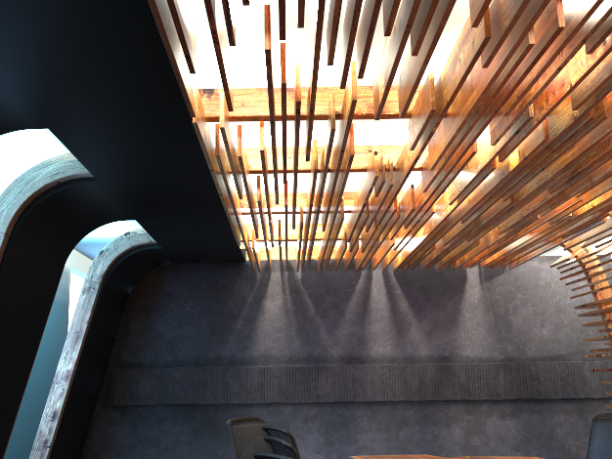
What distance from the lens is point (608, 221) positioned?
823cm

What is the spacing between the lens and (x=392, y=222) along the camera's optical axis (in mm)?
7828

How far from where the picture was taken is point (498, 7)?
11.5 ft

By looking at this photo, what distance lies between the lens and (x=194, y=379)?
10985 mm

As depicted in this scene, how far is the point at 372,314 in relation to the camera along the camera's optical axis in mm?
11188

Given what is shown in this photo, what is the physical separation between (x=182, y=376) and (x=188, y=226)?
3.27 m

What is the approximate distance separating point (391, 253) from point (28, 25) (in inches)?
279

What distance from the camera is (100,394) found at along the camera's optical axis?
10948 millimetres

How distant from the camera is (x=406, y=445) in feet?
35.9

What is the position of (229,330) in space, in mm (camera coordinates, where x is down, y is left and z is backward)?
(1284, 986, -11117)

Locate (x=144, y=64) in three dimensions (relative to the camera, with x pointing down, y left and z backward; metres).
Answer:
(-0.79, 0.77, -4.03)

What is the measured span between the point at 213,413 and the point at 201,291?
1.52 meters

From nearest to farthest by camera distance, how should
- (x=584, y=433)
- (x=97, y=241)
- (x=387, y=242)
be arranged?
(x=387, y=242)
(x=584, y=433)
(x=97, y=241)

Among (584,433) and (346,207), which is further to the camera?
(584,433)

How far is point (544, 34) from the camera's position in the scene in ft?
11.8

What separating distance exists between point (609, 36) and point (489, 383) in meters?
8.00

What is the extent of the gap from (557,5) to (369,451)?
8.33 metres

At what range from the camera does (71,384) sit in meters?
9.45

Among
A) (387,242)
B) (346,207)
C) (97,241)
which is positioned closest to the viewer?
(346,207)

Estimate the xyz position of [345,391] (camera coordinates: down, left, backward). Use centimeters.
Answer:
(201, -49, -1100)

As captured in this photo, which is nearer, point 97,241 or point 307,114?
point 307,114

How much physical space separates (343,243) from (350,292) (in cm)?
201

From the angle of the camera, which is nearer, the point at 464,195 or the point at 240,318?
the point at 464,195
